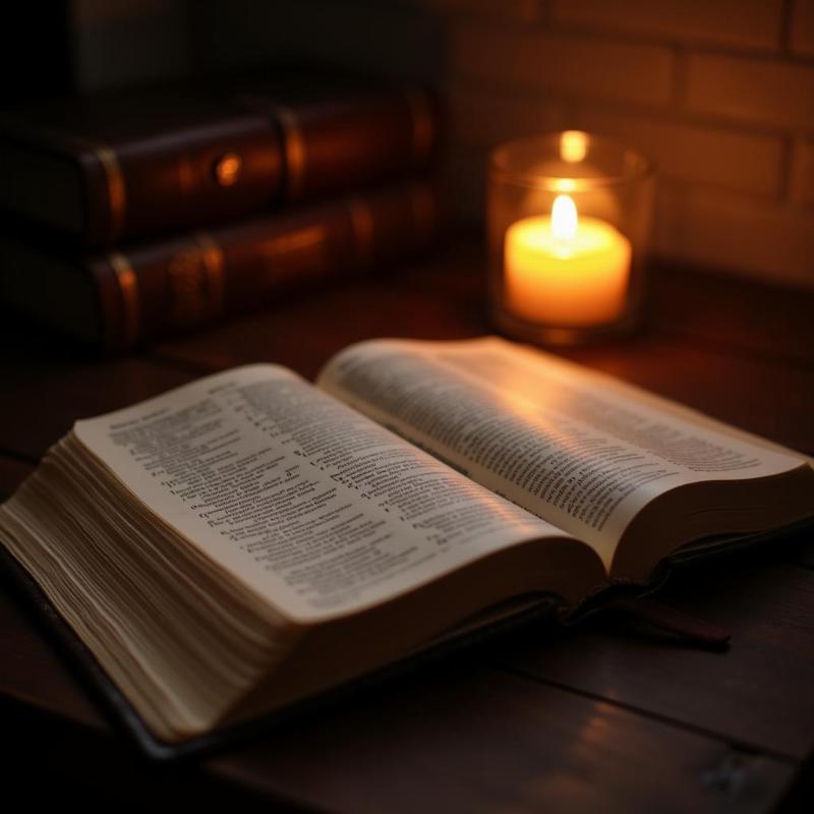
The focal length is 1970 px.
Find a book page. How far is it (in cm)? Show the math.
Position in the image: (302, 491)
Opposite edges: (78, 422), (559, 536)
Size in the image = sqrt((559 - 78)**2 + (536 - 422)**2) = 494 px
Physical size ~ 19.4 cm
Depth = focal length * physical size / size in the image = 1970 * 19.4 / 494 = 77.4 cm
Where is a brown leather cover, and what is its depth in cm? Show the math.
Position in the image: (229, 267)
Opposite edges: (18, 309), (437, 215)
Size in the image = sqrt((437 - 18)**2 + (309 - 215)**2) = 429 px
Physical size ~ 21.8 cm
Depth = focal length * physical size / size in the image = 1970 * 21.8 / 429 = 100.1 cm
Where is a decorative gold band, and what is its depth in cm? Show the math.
Position in the image: (113, 188)
Opposite edges: (105, 146), (120, 236)
Size in the image = sqrt((120 - 105)**2 + (236 - 146)**2) = 91 px
Physical size ~ 4.4 cm
Depth = focal length * physical size / size in the image = 1970 * 4.4 / 91 = 95.3 cm
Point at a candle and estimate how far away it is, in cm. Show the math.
Position in the image: (566, 268)
Opposite edges: (505, 249), (627, 286)
Size in the image = sqrt((627 - 505)**2 + (286 - 249)**2) = 127 px
Physical size ~ 6.3 cm
Depth = focal length * physical size / size in the image = 1970 * 6.3 / 127 = 97.7 cm
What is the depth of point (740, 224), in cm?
107.7
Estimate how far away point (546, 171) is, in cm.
101.4
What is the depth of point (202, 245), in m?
0.984
